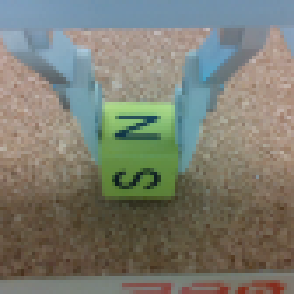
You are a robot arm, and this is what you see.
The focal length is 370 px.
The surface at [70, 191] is 0.0 cm above the table.
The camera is 16.4 cm above the table.
